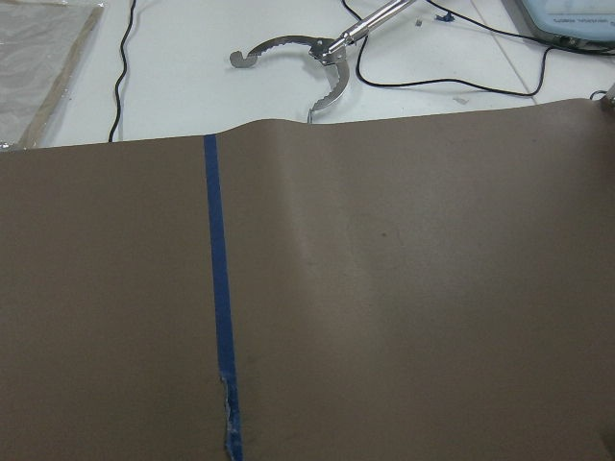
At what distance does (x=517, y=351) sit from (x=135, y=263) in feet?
0.853

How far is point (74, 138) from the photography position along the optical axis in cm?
49.8

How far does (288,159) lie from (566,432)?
0.867 ft

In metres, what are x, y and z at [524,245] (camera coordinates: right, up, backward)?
(0.161, -0.009, -0.332)

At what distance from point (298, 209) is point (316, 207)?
0.014m

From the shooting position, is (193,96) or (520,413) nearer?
(520,413)

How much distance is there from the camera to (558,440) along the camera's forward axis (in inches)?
10.27

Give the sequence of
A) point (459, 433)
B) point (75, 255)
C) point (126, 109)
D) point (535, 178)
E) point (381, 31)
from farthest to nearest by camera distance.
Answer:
point (381, 31) > point (126, 109) > point (535, 178) > point (75, 255) > point (459, 433)

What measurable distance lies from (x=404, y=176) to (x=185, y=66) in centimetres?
35.7

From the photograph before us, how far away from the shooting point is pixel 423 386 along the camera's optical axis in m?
0.273

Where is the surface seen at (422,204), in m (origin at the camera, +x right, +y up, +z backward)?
(0.089, 0.023, -0.348)

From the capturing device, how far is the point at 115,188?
339mm

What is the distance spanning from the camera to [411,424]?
26.1cm

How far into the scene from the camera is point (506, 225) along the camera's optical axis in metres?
0.342

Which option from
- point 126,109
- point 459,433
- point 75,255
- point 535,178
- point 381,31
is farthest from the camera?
point 381,31

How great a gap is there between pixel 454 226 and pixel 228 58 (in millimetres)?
397

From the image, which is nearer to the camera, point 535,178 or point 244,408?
point 244,408

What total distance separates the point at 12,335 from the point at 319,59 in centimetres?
45.5

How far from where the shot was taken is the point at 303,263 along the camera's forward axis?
31.4 cm

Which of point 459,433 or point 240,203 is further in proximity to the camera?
point 240,203

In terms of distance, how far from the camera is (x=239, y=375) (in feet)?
0.889

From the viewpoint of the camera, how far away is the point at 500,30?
654mm

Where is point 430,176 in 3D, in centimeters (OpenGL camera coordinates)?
(10.0, 4.6, -36.3)
